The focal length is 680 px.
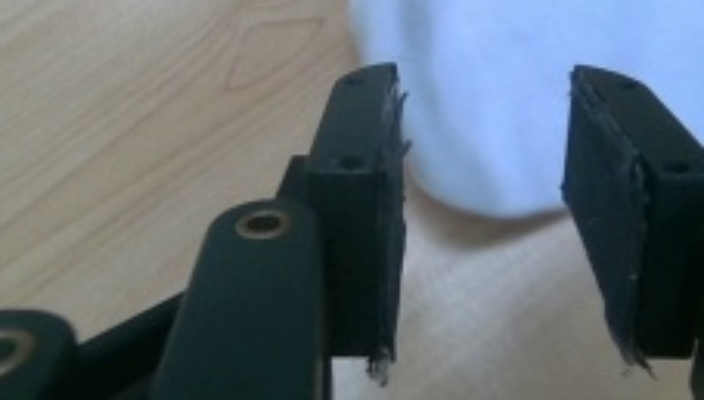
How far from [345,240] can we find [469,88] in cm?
9.5

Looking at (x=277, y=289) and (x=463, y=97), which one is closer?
(x=277, y=289)

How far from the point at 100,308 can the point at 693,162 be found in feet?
0.426

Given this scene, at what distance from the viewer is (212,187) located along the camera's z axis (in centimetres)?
16.7

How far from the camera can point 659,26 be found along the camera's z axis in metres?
0.169

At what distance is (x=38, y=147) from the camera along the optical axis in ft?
0.577

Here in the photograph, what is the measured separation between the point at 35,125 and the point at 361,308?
0.126 metres

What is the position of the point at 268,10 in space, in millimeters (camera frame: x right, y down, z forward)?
(-22, -52, 184)

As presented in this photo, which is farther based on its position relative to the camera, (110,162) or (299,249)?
(110,162)

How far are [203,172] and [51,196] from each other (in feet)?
0.117

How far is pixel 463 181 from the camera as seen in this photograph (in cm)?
15.9

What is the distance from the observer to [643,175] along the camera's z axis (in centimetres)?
7.8

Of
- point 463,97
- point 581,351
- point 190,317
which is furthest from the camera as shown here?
point 463,97

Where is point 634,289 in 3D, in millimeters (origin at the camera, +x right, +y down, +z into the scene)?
(35, 11, 81)

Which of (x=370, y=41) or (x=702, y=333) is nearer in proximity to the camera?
(x=702, y=333)

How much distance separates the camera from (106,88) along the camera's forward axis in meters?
0.180

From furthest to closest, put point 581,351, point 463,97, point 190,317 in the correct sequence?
point 463,97
point 581,351
point 190,317

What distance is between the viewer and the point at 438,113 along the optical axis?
0.165 m

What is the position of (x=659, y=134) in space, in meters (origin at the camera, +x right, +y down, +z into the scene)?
(0.040, -0.008, 0.083)

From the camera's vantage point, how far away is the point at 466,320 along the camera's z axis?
14.9 cm

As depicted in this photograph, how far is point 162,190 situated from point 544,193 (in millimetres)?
91

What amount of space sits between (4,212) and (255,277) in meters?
0.124

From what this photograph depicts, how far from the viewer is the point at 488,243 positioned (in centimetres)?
15.5
